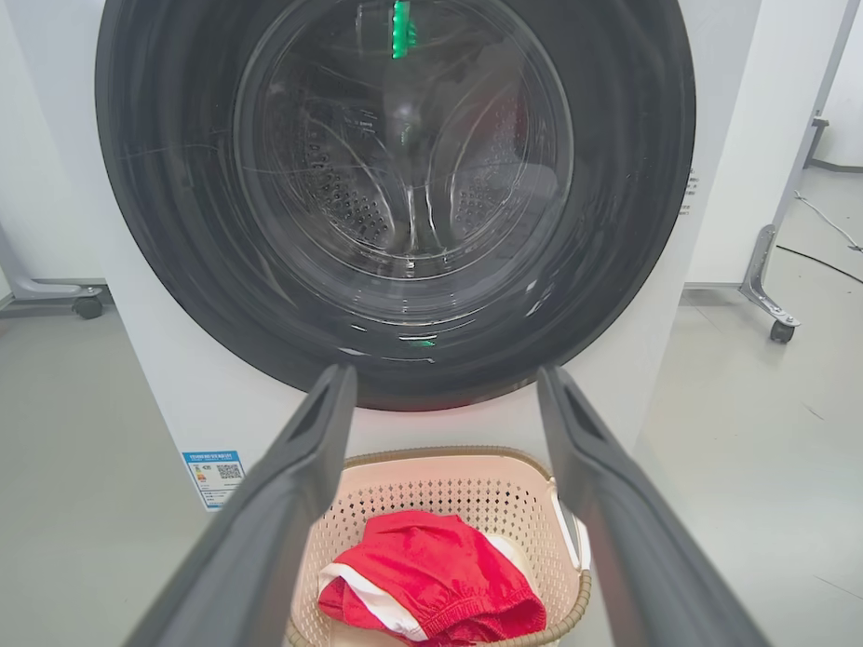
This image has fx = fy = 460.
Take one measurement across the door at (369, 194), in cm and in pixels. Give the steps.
Real size ~ 45.3 cm
Edges: (115, 194), (680, 194)
Size in pixels = 680 - 115 = 565 px
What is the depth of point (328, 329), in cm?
44.8
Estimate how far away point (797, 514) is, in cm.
66.1
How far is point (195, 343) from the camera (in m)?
0.467
